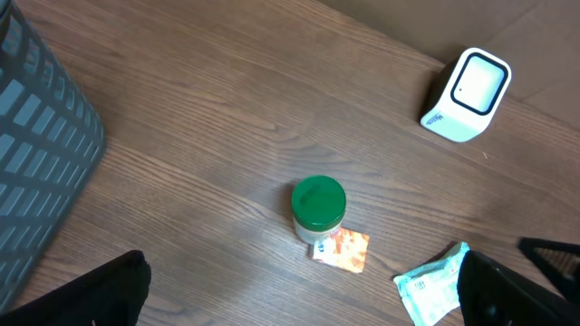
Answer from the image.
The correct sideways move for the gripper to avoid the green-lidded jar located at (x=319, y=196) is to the left.
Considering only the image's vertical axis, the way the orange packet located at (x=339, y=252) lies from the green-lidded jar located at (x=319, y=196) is down.
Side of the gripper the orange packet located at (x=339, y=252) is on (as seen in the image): right
